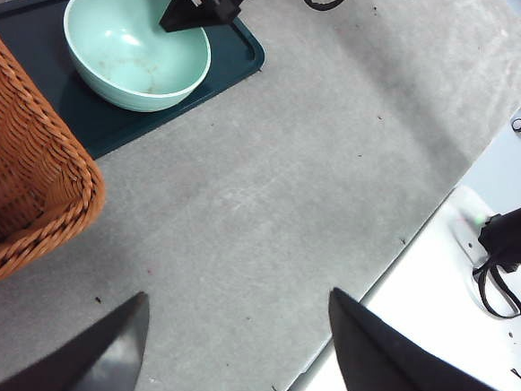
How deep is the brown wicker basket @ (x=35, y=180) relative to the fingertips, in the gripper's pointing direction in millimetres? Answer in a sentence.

Measured along the approach axis, the fingertips are short of the brown wicker basket by 184 millimetres.

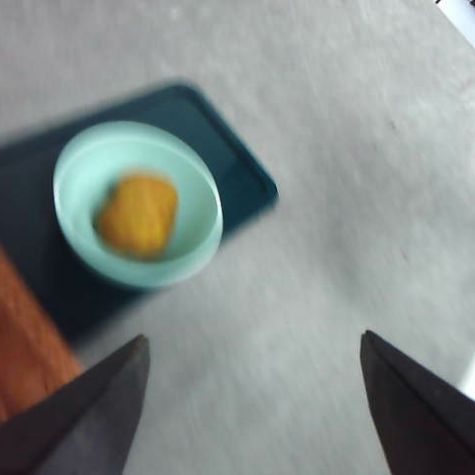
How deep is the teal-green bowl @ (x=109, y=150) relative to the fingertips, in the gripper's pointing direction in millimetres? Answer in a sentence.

Measured along the approach axis, the fingertips are short of the teal-green bowl by 255 millimetres.

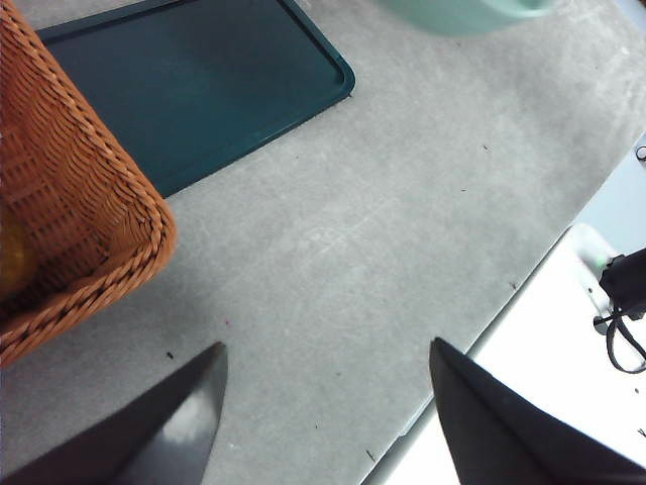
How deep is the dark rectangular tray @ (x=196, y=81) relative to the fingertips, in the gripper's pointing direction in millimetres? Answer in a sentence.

Measured along the approach axis, the fingertips are short of the dark rectangular tray by 315 millimetres.

